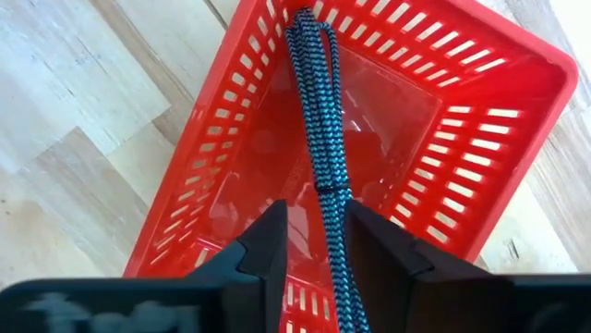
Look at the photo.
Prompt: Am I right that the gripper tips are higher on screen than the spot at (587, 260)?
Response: yes

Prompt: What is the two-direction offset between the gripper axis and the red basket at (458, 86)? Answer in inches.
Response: right by 2.8 inches, then up by 1.6 inches

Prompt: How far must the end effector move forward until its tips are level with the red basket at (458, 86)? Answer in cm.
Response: 5.5 centimetres

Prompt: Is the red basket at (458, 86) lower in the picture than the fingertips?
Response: no

